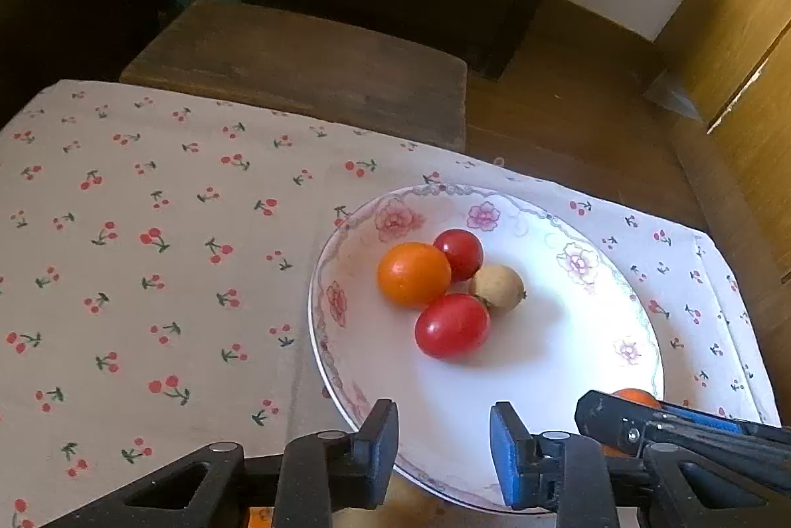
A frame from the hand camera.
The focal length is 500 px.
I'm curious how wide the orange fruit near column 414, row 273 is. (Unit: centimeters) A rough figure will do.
roughly 4 centimeters
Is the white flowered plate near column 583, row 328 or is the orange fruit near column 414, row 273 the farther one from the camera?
It would be the white flowered plate.
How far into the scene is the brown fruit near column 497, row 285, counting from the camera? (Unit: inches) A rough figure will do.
Close to 10 inches.
